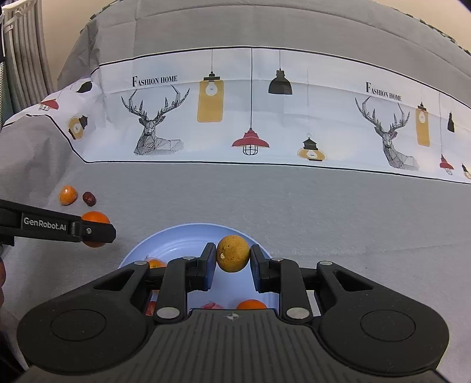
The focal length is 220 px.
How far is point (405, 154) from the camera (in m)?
0.460
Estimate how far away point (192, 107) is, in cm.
50.7
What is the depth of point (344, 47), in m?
0.422
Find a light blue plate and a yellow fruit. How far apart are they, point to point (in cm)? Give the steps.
Light blue plate: at (179, 241), depth ≈ 28.9 cm
Yellow fruit: at (232, 253), depth ≈ 13.5 cm
Difference in the image plane ≈ 7.8 cm
Depth difference = 28.9 − 13.5 = 15.4 cm
Total distance = √(difference in the image plane² + depth difference²) = √(7.8² + 15.4²) = 17.3 cm
